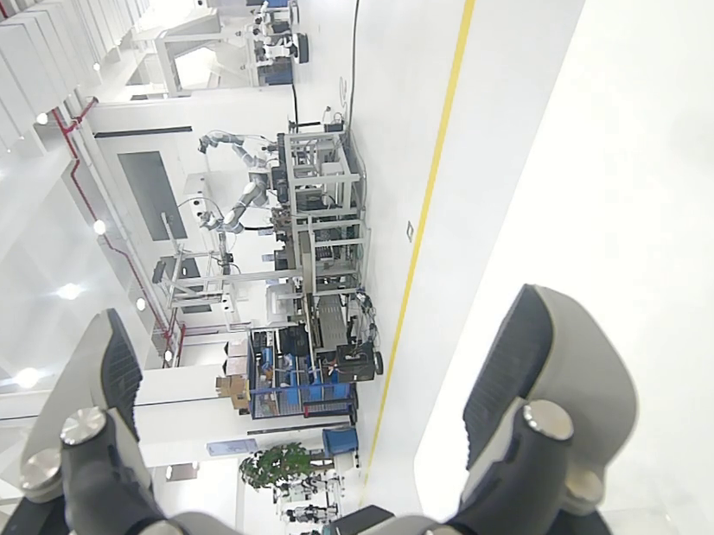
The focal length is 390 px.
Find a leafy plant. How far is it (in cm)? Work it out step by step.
Pixel: (286, 461)
Opposite edges: (241, 477), (308, 453)
Apparent size = sqrt((308 - 241)^2 + (477 - 453)^2) = 71 px
Real size: about 107.9 cm
Distance from the camera = focal length * real size / apparent size = 390 * 107.9 / 71 = 592.7 cm
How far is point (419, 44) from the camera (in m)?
2.325
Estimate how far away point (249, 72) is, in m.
5.973
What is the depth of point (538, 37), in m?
1.330
